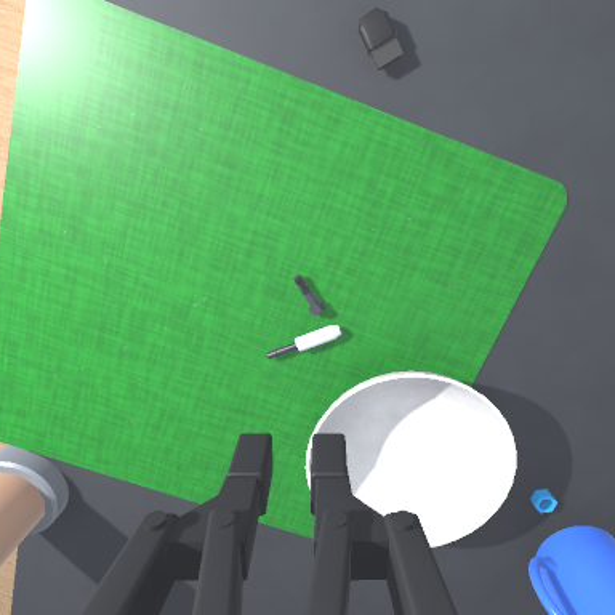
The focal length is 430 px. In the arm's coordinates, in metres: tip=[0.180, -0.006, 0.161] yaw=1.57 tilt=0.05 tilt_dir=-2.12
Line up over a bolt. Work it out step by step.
Bolt: pixel (309, 297)
Spot straight below the gripper: (327, 269)
Gap right in the picture ≈ -0.014 m
Gap up in the picture ≈ -0.021 m
Picture right, in the arm's axes = (cos(yaw), sin(yaw)) = (cos(1.57), sin(1.57)) = (0.001, 1.000)
Picture up, in the arm's axes = (-sin(yaw), cos(yaw)) = (-1.000, 0.001)
Move = gap right × picture right + gap up × picture up = -0.014 × (0.001, 1.000) + (-0.021) × (-1.000, 0.001) = (0.021, -0.014) m
New position = tip + move = (0.180, -0.006) + (0.021, -0.014) = (0.201, -0.020) m
Length of the move = √(0.021² + (-0.014)²) = 0.025 m
Lined up already (within 0.02 m)? 0.025 ≥ 0.02, so no
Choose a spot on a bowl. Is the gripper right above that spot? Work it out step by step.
Bowl: pixel (423, 450)
Spot straight below the gripper: (327, 269)
Gap right in the picture ≈ 0.094 m
Gap up in the picture ≈ -0.176 m
Picture right, in the arm's axes = (cos(yaw), sin(yaw)) = (cos(1.57), sin(1.57)) = (0.001, 1.000)
Picture up, in the arm's axes = (-sin(yaw), cos(yaw)) = (-1.000, 0.001)
Move = gap right × picture right + gap up × picture up = 0.094 × (0.001, 1.000) + (-0.176) × (-1.000, 0.001) = (0.176, 0.094) m
New position = tip + move = (0.180, -0.006) + (0.176, 0.094) = (0.356, 0.088) m
Length of the move = √(0.176² + 0.094²) = 0.200 m
Lined up (within 0.02 m)? 0.200 ≥ 0.02, so no
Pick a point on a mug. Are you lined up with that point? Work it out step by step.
Mug: pixel (590, 575)
Spot straight below the gripper: (327, 269)
Gap right in the picture ≈ 0.245 m
Gap up in the picture ≈ -0.271 m
Picture right, in the arm's axes = (cos(yaw), sin(yaw)) = (cos(1.57), sin(1.57)) = (0.001, 1.000)
Picture up, in the arm's axes = (-sin(yaw), cos(yaw)) = (-1.000, 0.001)
Move = gap right × picture right + gap up × picture up = 0.245 × (0.001, 1.000) + (-0.271) × (-1.000, 0.001) = (0.271, 0.245) m
New position = tip + move = (0.180, -0.006) + (0.271, 0.245) = (0.451, 0.239) m
Length of the move = √(0.271² + 0.245²) = 0.365 m
Lined up (within 0.02 m)? 0.365 ≥ 0.02, so no
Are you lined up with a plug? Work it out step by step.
Plug: pixel (308, 340)
Spot straight below the gripper: (327, 269)
Gap right in the picture ≈ -0.016 m
Gap up in the picture ≈ -0.060 m
Picture right, in the arm's axes = (cos(yaw), sin(yaw)) = (cos(1.57), sin(1.57)) = (0.001, 1.000)
Picture up, in the arm's axes = (-sin(yaw), cos(yaw)) = (-1.000, 0.001)
Move = gap right × picture right + gap up × picture up = -0.016 × (0.001, 1.000) + (-0.060) × (-1.000, 0.001) = (0.060, -0.016) m
New position = tip + move = (0.180, -0.006) + (0.060, -0.016) = (0.240, -0.022) m
Length of the move = √(0.060² + (-0.016)²) = 0.062 m
Lined up (within 0.02 m)? 0.062 ≥ 0.02, so no
